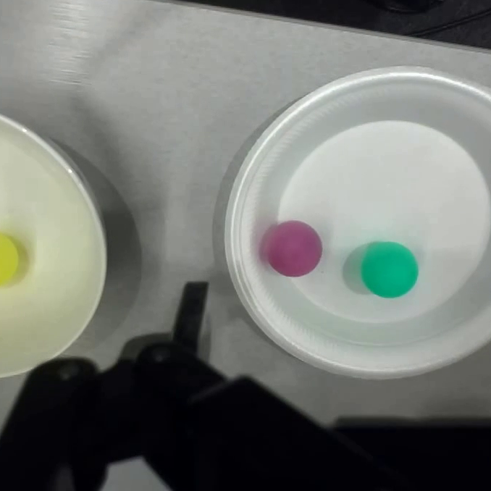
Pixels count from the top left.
Input: is the green ball near x=388, y=261 thinner than 3.4 in across
Output: Yes
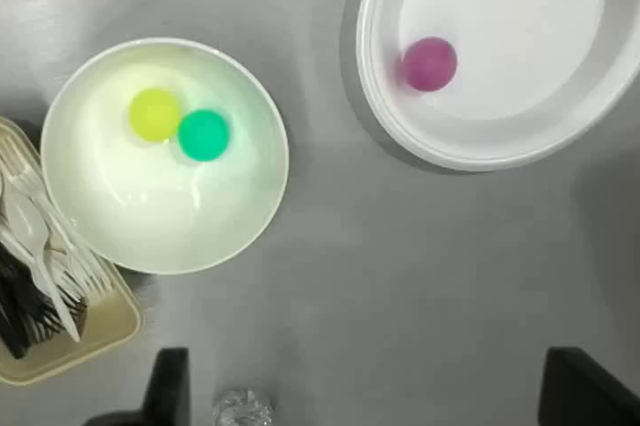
Input: is the yellow ball near x=155, y=112 thinner than 0.9 in across
Output: No
